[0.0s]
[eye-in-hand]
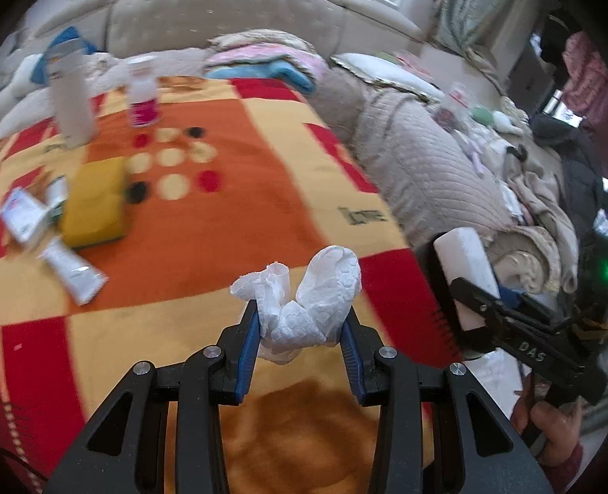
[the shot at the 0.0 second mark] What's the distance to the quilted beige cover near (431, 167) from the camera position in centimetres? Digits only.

76.3

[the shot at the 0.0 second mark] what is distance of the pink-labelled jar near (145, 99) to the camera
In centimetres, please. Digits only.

22.9

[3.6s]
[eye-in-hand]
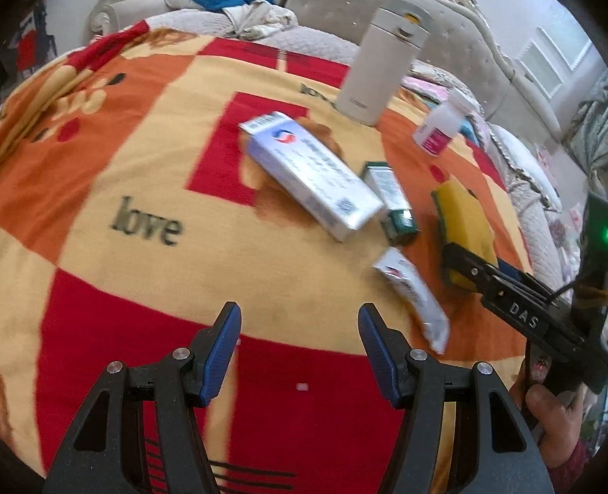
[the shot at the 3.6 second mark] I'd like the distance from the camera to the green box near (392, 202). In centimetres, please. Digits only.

18.1

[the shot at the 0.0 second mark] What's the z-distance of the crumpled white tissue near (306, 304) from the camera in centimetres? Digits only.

11.1

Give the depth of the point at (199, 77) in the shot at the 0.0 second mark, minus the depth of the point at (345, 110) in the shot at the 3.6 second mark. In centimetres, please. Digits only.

12.9

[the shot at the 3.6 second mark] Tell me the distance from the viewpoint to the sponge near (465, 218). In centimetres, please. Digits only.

17.0

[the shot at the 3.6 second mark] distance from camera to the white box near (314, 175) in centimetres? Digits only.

16.9

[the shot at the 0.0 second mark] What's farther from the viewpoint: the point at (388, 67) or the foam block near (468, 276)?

point at (388, 67)

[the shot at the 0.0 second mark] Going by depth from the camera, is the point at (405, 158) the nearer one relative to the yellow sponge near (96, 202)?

Nope.

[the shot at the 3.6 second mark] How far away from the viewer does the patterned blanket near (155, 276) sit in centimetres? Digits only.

12.4

